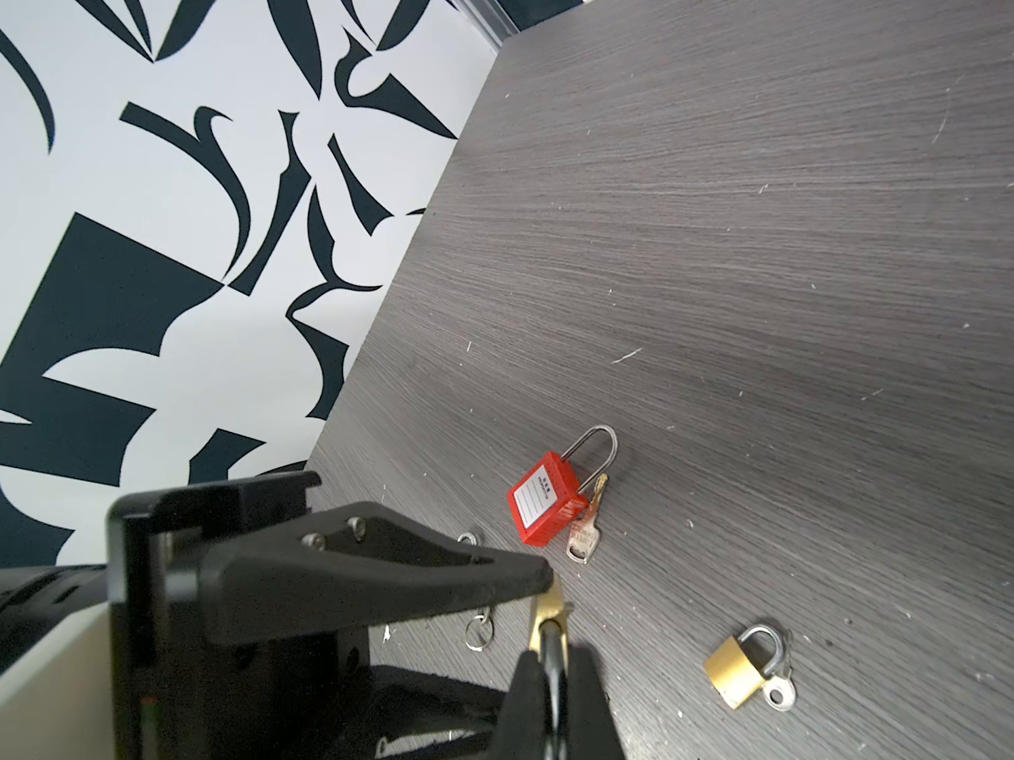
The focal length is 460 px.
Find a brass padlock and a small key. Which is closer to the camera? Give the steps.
Brass padlock: pixel (735, 677), depth ~ 19.8 cm
Small key: pixel (581, 541), depth ~ 28.3 cm
Compare the depths: 19.8 < 28.3
Closer to the camera: brass padlock
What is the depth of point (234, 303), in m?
0.576
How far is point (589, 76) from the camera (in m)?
0.453
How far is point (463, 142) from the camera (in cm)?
60.6
